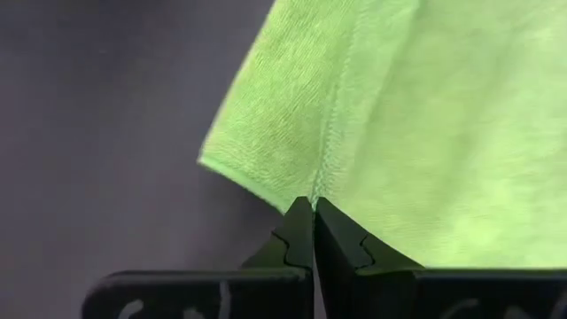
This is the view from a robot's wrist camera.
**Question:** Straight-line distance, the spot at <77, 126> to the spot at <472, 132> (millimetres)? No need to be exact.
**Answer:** About 238mm

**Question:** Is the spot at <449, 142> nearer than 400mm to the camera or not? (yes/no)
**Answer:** Yes

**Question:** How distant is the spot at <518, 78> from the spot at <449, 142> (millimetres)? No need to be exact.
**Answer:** About 55mm

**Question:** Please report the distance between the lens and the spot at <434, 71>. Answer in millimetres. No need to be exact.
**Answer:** About 162mm

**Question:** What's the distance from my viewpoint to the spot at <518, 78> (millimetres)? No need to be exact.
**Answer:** About 165mm

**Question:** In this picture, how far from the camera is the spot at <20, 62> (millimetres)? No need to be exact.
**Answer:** About 171mm

